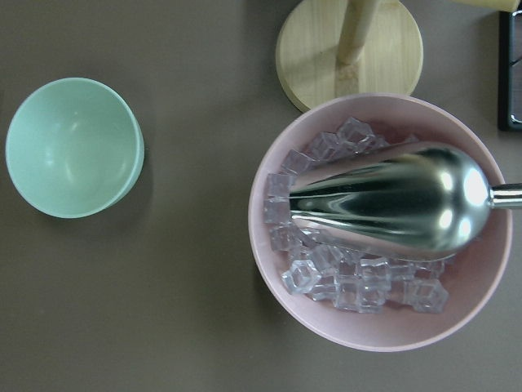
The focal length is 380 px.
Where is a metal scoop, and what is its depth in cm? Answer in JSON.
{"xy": [412, 200], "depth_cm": 27.8}
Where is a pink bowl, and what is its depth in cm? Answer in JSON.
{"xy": [395, 116], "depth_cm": 31.8}
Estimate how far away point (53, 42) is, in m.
0.430
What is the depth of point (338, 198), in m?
0.296
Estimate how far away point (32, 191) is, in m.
0.368
